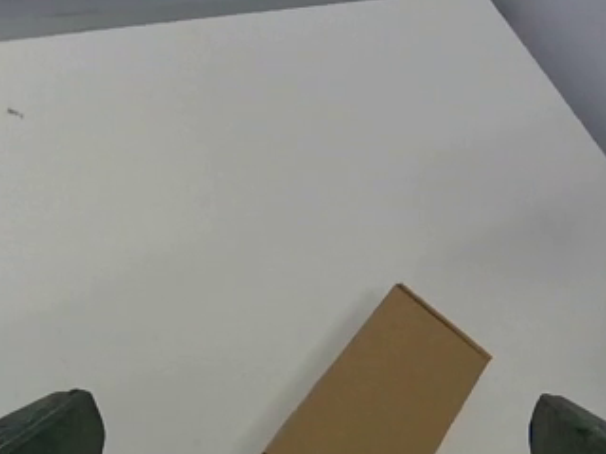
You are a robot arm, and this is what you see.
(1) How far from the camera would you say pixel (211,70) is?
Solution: ~678 mm
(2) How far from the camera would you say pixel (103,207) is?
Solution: ~563 mm
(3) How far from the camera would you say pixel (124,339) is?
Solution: ~510 mm
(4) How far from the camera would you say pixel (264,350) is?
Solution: ~540 mm
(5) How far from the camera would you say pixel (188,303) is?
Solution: ~541 mm
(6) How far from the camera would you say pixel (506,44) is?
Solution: ~862 mm
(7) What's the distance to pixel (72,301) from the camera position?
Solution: ~513 mm
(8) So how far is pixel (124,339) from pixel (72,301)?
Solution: ~44 mm
